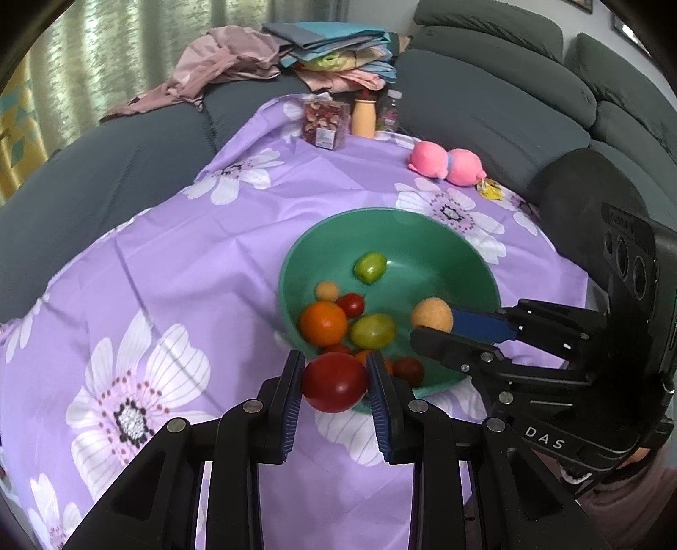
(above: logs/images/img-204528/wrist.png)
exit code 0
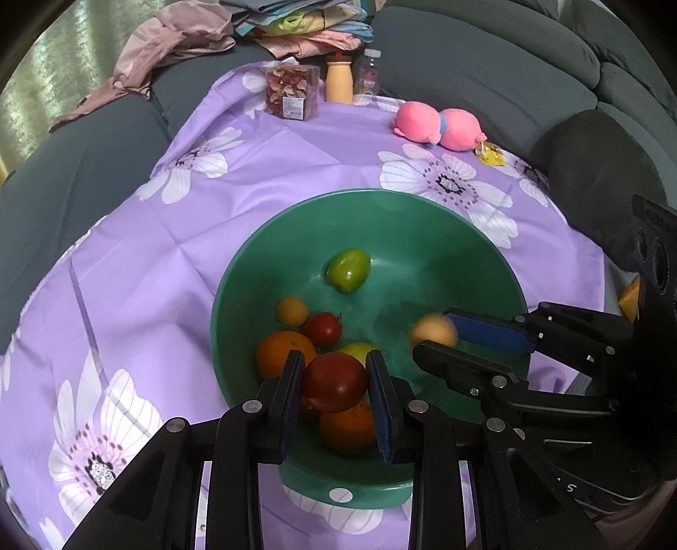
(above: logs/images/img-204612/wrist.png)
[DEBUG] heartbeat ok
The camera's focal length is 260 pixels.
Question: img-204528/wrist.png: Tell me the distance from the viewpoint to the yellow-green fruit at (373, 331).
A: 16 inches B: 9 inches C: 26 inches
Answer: B

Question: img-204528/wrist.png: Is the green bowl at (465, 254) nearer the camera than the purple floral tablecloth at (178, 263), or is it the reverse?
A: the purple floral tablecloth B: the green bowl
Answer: B

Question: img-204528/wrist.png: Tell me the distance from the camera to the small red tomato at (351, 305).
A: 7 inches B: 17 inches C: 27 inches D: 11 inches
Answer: D

